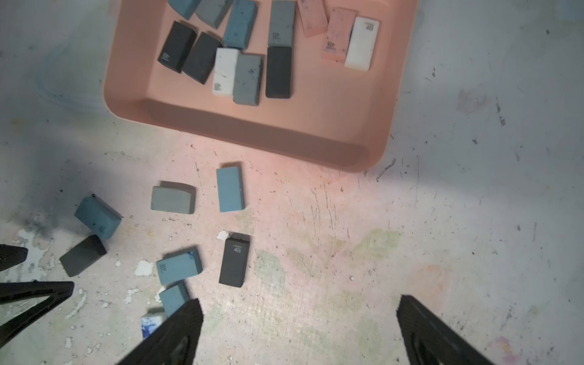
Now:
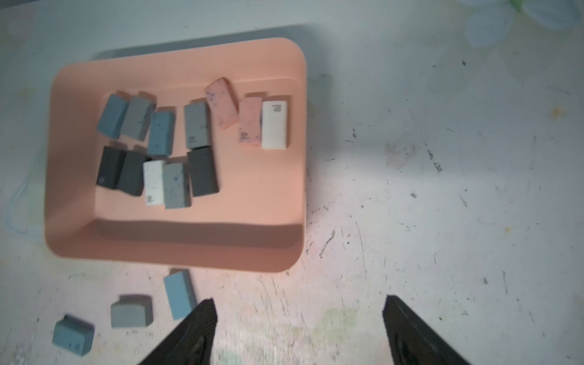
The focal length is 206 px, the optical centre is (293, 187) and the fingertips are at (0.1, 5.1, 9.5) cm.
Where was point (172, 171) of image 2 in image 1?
[249, 63]
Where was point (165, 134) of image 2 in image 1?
[246, 24]
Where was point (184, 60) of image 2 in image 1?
out of view
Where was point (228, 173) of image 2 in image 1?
[302, 81]
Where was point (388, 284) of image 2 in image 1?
[434, 216]
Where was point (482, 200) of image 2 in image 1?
[534, 157]
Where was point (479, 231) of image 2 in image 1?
[524, 184]
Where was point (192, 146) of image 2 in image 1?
[274, 43]
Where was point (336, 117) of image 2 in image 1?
[420, 53]
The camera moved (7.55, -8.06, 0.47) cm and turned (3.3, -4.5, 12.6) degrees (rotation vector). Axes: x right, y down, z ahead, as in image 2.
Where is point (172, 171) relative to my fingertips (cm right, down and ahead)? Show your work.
Same point in image 1: (249, 63)
Lens distortion: small, but non-square pixels can throw off triangulation
Estimated depth ≈ 21.9 cm
Right of the camera = (x - centre x) * depth / focal length = (172 - 293) * 21.9 / 206 = -12.9 cm
Down from the camera = (y - centre y) * depth / focal length = (171 - 187) * 21.9 / 206 = -1.7 cm
From the fingertips = (right, down, depth) - fingertips = (-12.9, -1.7, 21.9) - (0.1, 5.1, 9.5) = (-13.0, -6.8, 12.4) cm
Between the fingers? no
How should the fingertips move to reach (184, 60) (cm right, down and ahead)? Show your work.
Same point in image 1: out of view, so can't triangulate
Estimated depth ≈ 20.7 cm
Right of the camera ≈ -11.0 cm
Down from the camera ≈ -12.0 cm
From the fingertips = (right, down, depth) - fingertips = (-11.0, -12.0, 20.7) - (0.1, 5.1, 9.5) = (-11.1, -17.1, 11.2) cm
Between the fingers? no
